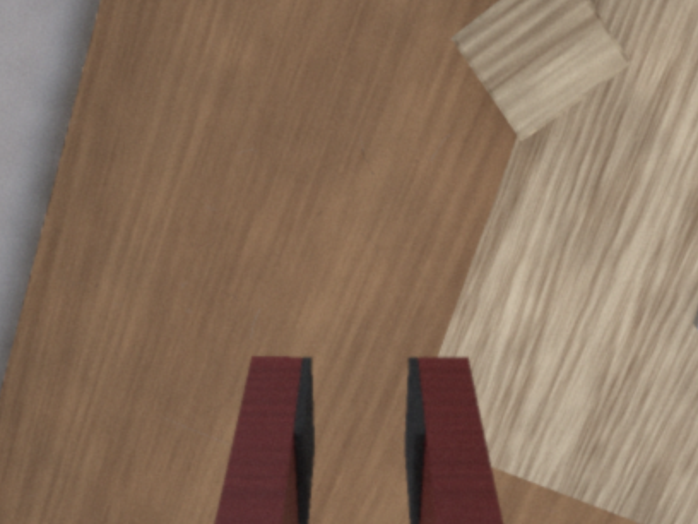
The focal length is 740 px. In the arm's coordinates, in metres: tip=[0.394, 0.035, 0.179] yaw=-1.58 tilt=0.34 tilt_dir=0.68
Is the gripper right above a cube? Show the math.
Cube: pixel (541, 48)
Spot straight below the gripper: (476, 186)
Offset right in the picture: about 0.025 m
Offset up in the picture: about 0.062 m
Picture right, in the arm's axes = (cos(yaw), sin(yaw)) = (cos(-1.58), sin(-1.58)) = (-0.009, -1.000)
Picture up, in the arm's axes = (-sin(yaw), cos(yaw)) = (1.000, -0.009)
Move = offset right * picture right + offset up * picture up = 0.025 * (-0.009, -1.000) + 0.062 * (1.000, -0.009) = (0.062, -0.026) m
Target = tip + move = (0.394, 0.035) + (0.062, -0.026) = (0.456, 0.009) m
Length of the move = sqrt(0.062^2 + (-0.026)^2) = 0.067 m
Lined up (within 0.02 m)? 0.067 >= 0.02, so no
